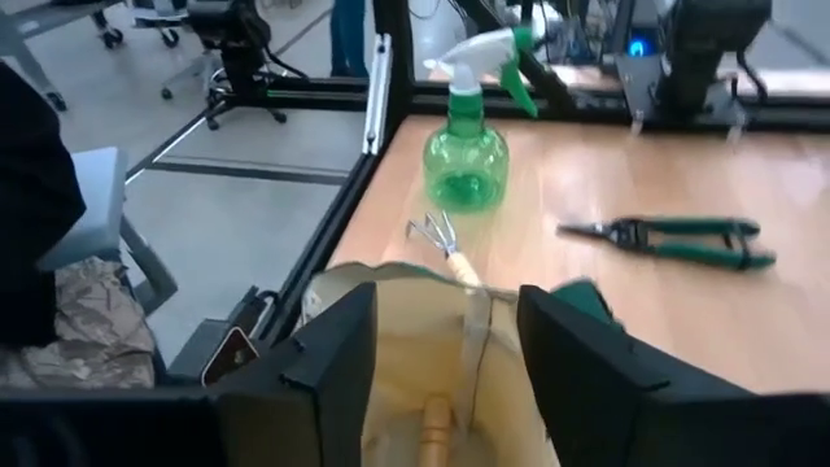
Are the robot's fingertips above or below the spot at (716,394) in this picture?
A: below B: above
B
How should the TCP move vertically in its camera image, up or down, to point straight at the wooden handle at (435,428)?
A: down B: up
A
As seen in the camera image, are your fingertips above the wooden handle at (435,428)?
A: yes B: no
A
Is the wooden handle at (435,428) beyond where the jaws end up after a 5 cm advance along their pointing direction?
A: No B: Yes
B
